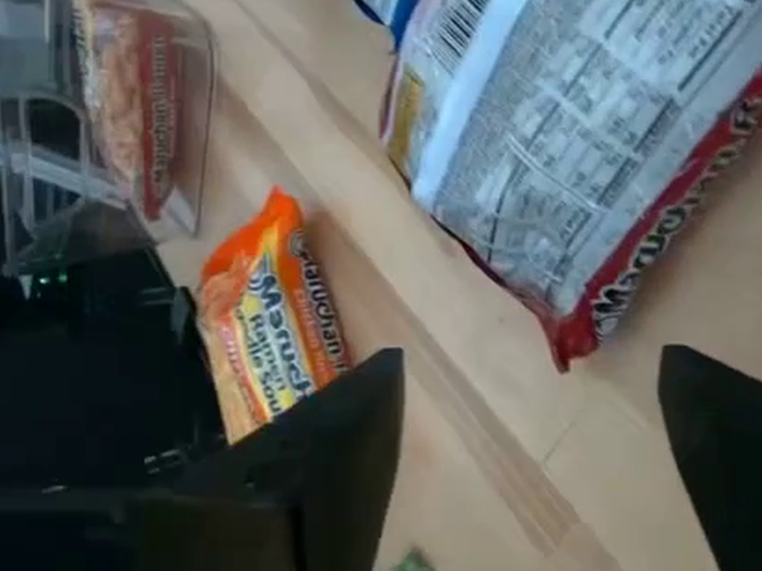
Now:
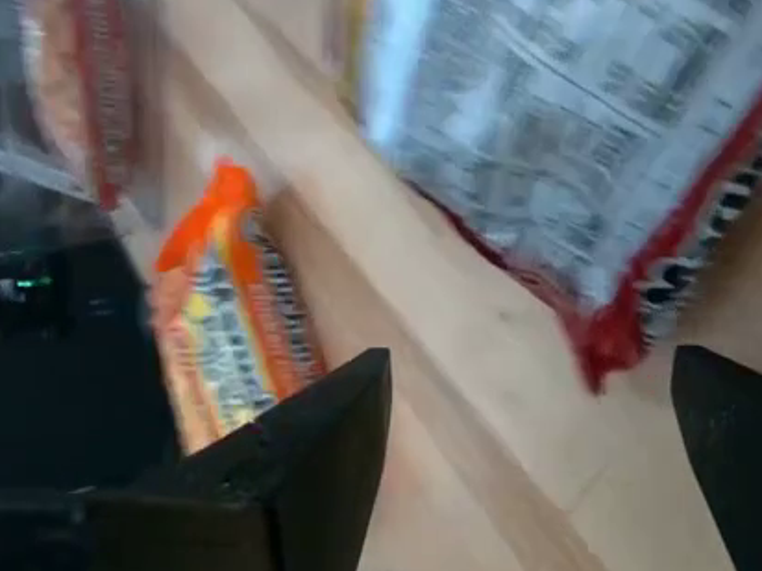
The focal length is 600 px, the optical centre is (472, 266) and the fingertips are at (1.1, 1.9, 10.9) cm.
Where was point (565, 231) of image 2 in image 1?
[545, 264]
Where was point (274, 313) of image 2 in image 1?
[312, 313]
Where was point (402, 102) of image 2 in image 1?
[442, 174]
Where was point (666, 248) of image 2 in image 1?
[608, 279]
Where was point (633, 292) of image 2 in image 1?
[588, 305]
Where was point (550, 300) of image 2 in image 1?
[534, 308]
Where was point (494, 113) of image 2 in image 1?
[503, 190]
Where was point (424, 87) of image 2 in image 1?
[458, 167]
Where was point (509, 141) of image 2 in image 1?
[512, 208]
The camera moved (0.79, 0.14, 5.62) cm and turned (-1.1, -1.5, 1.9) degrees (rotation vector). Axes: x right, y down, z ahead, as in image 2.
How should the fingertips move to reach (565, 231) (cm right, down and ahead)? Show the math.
In image 1: (545, 264)
Lens distortion: small
Without the rotation = (545, 264) rotated by (1.1, 1.5, -1.9) degrees = (561, 250)
Disparity in y = 250 - 231 = 19 px
Pixels from centre = 250 - 266 = -16 px
Depth = (focal length * move down - pixels from centre * move ahead) / disparity = (600 * 0.14 - (-16) * 5.62) / 19 = (84 - (-89.92)) / 19 = 173.92 / 19 = 9.2 cm
Right of the camera = (x - centre x) * depth / focal length = (565 - 472) * 9.2 / 600 = 1.4 cm
Down from the camera = (y - centre y) * depth / focal length = (231 - 266) * 9.2 / 600 = -0.5 cm
From the fingertips = (right, down, depth) - fingertips = (1.4, -0.5, 9.2) - (1.1, 1.9, 10.9) = (0.3, -2.4, -1.7) cm
Between the fingers? no
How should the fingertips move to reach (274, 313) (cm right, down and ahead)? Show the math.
In image 1: (312, 313)
Lens distortion: small
Without the rotation = (312, 313) rotated by (1.1, 1.5, -1.9) degrees = (330, 306)
Disparity in x = 330 - 274 = 56 px
Pixels from centre = 330 - 472 = -142 px
Depth = (focal length * move right - pixels from centre * move ahead) / disparity = (600 * 0.79 - (-142) * 5.62) / 56 = (474 - (-798.04)) / 56 = 1272.04 / 56 = 22.7 cm
Right of the camera = (x - centre x) * depth / focal length = (274 - 472) * 22.7 / 600 = -7.5 cm
Down from the camera = (y - centre y) * depth / focal length = (313 - 266) * 22.7 / 600 = 1.8 cm
From the fingertips = (right, down, depth) - fingertips = (-7.5, 1.8, 22.7) - (1.1, 1.9, 10.9) = (-8.6, -0.1, 11.8) cm
Between the fingers? no
